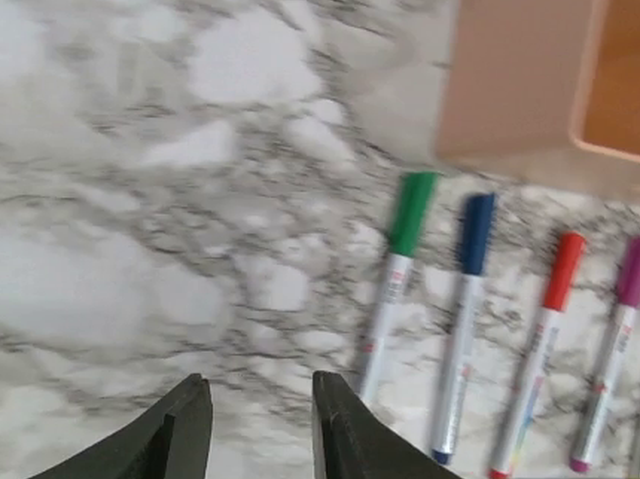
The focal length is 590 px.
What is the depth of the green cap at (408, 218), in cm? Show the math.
Real span ≈ 3.8 cm
Edges: (399, 253), (422, 173)
Apparent span = √((422 − 399)² + (253 − 173)²) = 83 px
Depth = focal length × real span ÷ apparent span = 590 × 3.8 ÷ 83 = 27.0 cm
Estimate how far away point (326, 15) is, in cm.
25.2
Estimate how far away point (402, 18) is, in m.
0.263
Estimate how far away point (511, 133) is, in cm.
22.7
